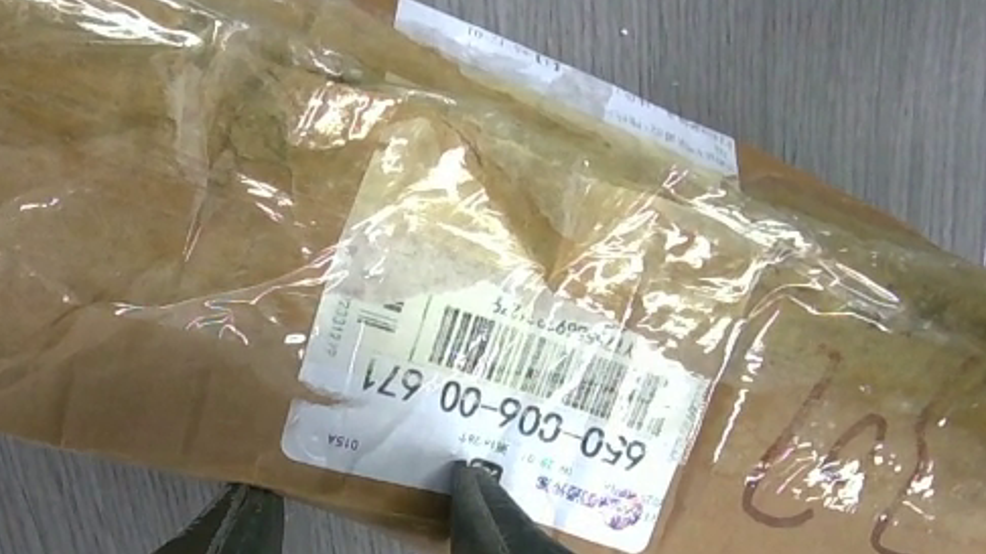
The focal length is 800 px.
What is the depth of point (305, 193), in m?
0.13
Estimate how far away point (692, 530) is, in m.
0.15
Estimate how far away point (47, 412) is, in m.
0.12
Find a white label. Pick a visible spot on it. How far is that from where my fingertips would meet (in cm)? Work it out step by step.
Where the fingertips would meet: at (361, 485), depth ≈ 14.9 cm
White label: at (483, 49), depth ≈ 14.5 cm
Forward = object depth − fingertip depth = 14.5 − 14.9 = -0.4 cm
Right of the fingertips ≈ 2.2 cm
Down from the fingertips ≈ -8.0 cm
Total distance = √(forward² + right² + down²) = √((-0.4)² + 2.2² + (-8.0)²) = 8.3 cm
